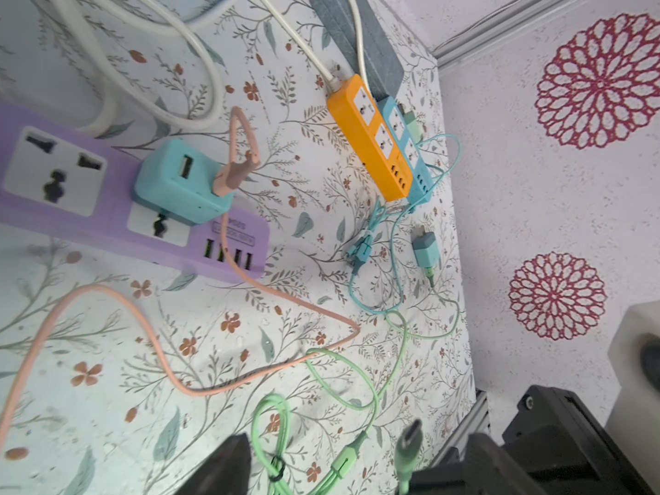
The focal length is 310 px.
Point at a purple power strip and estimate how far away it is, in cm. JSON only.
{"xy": [44, 179], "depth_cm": 15.1}
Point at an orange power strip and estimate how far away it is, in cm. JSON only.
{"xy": [357, 116], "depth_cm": 35.6}
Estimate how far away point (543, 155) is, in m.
0.622
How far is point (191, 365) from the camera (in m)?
0.225
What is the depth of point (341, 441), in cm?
33.8
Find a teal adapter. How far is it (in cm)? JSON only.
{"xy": [176, 177], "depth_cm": 16.4}
